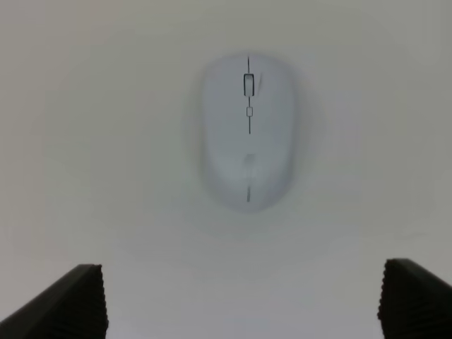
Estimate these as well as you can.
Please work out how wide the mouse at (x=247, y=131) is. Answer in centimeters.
approx. 6.4 cm
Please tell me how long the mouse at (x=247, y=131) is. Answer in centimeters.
approx. 10.3 cm
